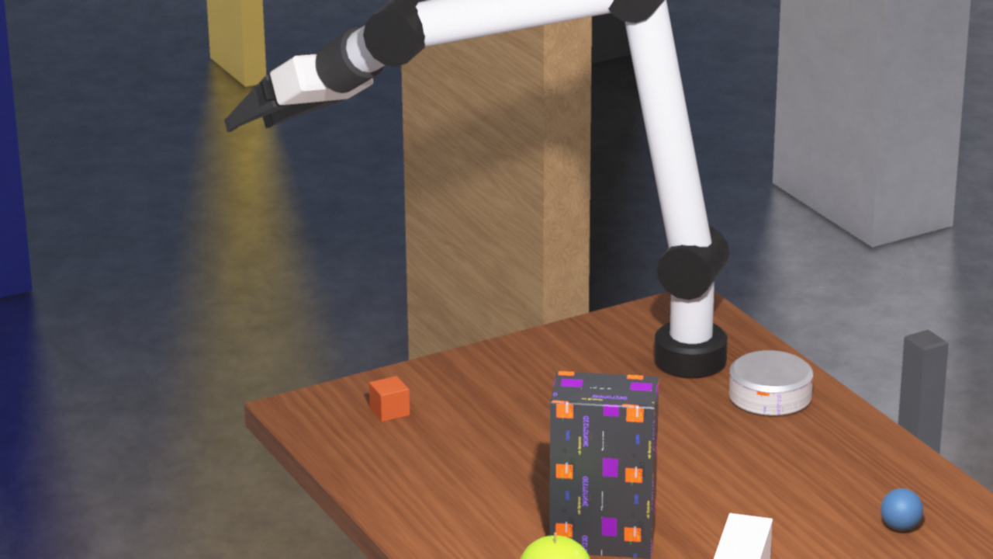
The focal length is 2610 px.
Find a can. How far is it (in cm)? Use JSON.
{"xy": [770, 383], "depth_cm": 263.9}
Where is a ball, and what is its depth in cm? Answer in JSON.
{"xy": [901, 509], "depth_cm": 243.2}
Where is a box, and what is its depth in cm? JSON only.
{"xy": [604, 462], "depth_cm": 237.4}
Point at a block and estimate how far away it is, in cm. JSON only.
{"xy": [389, 398], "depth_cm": 263.7}
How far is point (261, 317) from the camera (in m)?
4.559
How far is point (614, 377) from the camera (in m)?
2.393
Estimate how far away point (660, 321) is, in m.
2.836
